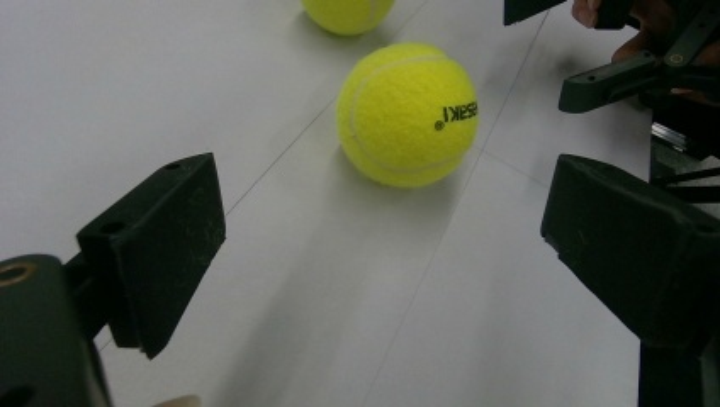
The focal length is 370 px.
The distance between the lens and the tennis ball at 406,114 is 0.146 m.
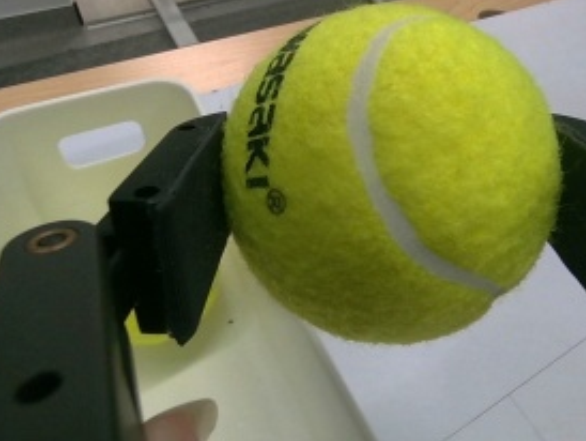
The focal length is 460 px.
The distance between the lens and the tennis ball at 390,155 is 0.074 m.
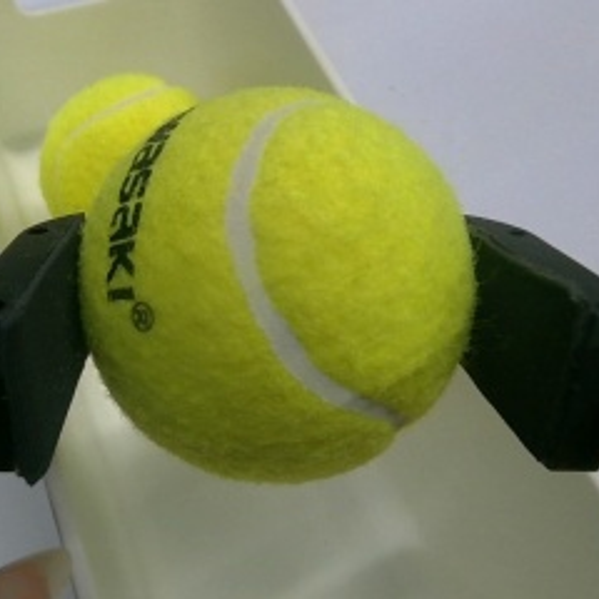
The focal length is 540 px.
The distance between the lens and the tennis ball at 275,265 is 0.074 m.
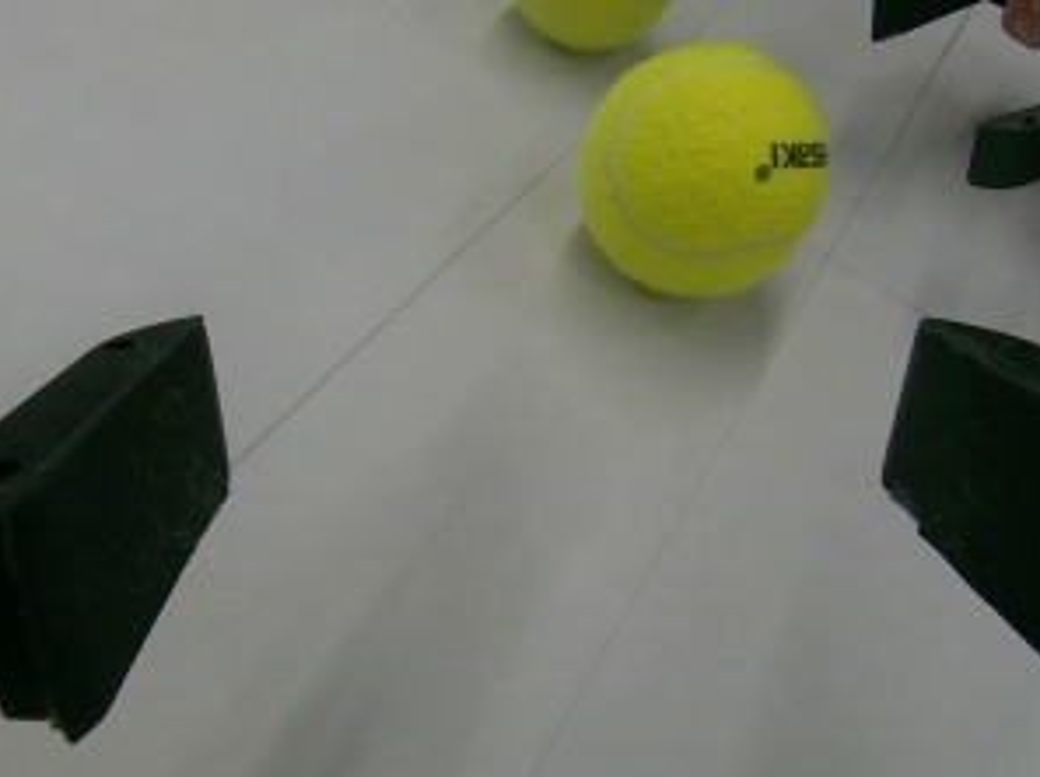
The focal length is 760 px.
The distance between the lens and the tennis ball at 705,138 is 0.179 m.
